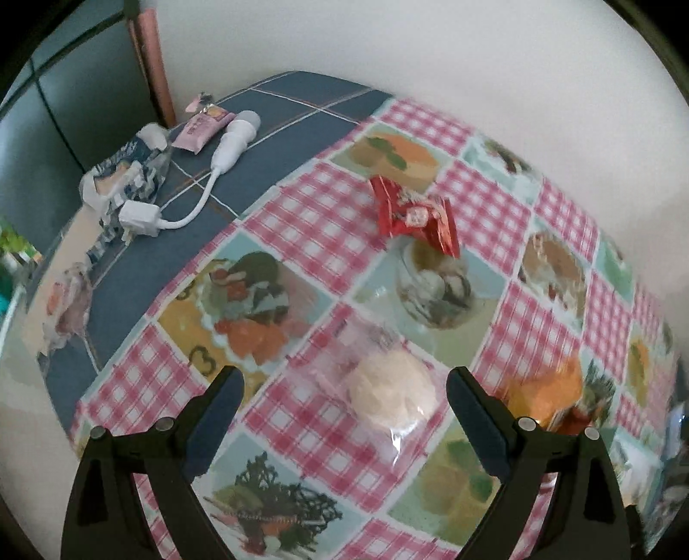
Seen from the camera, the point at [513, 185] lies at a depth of 0.275 metres.
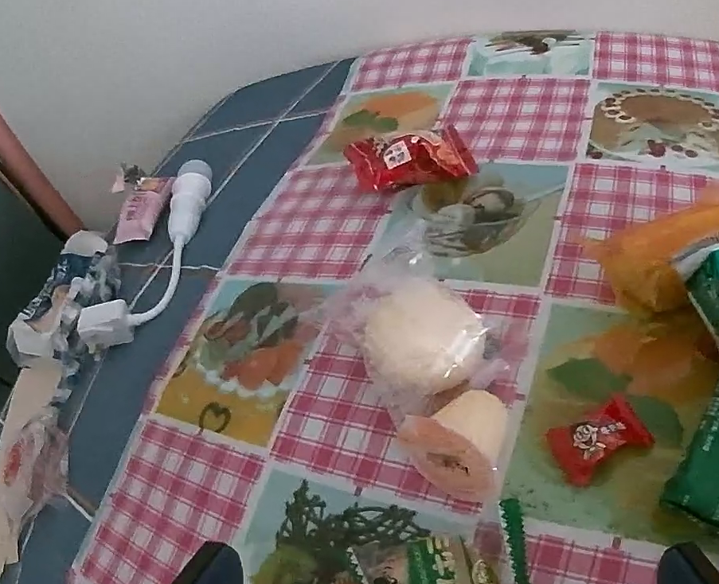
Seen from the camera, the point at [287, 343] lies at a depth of 0.306 metres.
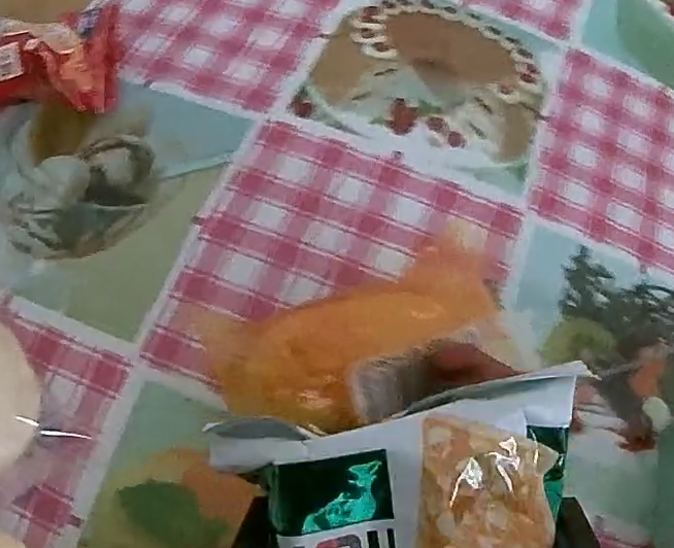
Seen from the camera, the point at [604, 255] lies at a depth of 0.267 metres.
